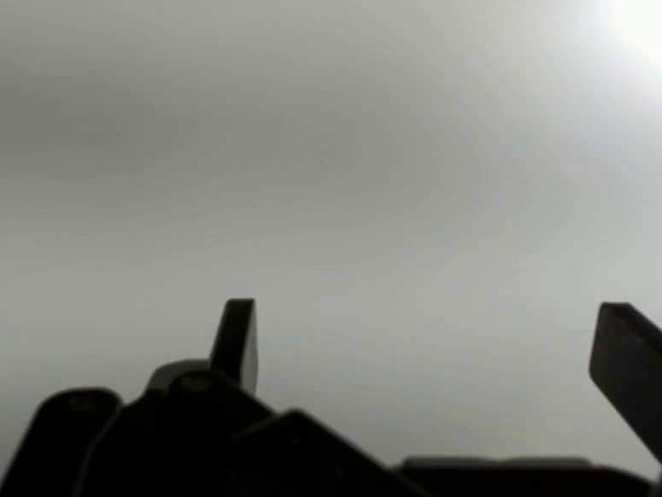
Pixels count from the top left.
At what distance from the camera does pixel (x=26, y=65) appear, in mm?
About 378 millimeters
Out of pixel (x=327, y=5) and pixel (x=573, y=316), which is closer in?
Pixel (x=327, y=5)
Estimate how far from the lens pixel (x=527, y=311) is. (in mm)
About 506 millimeters
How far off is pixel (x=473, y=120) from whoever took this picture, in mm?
About 483 millimeters
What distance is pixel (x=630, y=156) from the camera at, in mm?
About 534 millimeters
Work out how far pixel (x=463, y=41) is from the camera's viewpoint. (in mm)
About 477 millimeters
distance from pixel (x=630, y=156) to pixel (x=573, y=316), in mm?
About 144 millimeters
